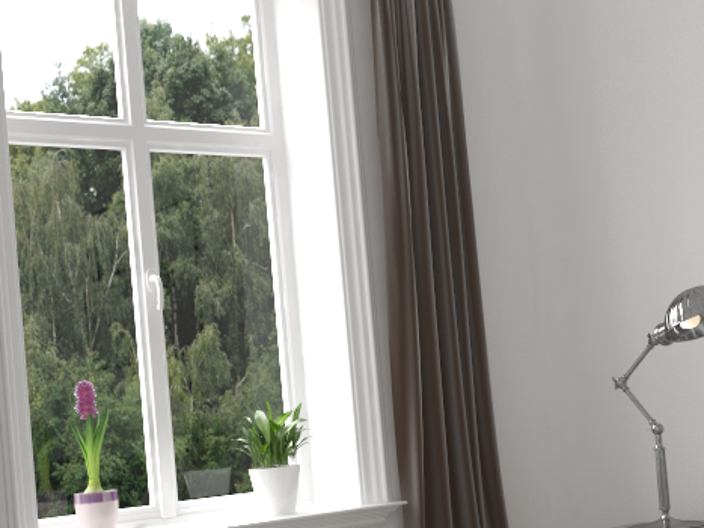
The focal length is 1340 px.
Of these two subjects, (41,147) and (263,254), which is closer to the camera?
(41,147)

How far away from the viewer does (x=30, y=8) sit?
4360 mm

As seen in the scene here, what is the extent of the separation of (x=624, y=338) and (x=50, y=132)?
2.02 meters

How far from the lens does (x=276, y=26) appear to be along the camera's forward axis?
190 inches

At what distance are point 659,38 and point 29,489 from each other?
2.46 m

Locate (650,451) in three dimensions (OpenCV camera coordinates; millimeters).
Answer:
(1014, 636, 4463)

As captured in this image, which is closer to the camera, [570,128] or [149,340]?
[149,340]

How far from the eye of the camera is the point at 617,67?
15.1ft

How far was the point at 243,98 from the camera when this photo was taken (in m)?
4.77

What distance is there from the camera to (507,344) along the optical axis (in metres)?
4.84

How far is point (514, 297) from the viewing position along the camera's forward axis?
4892 millimetres

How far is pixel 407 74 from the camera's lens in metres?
4.61

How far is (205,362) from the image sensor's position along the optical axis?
14.9 ft

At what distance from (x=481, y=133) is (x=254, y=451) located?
1.45m

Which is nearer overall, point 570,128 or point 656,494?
point 656,494

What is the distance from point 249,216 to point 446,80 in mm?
837

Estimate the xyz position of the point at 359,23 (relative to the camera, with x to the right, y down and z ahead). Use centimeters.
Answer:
(3, -82, 465)

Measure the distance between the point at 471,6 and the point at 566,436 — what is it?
5.28 feet

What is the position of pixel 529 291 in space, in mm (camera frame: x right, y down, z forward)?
(660, 103, 4935)

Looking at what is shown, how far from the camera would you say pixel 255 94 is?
15.7 feet

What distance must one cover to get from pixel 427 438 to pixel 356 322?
46cm
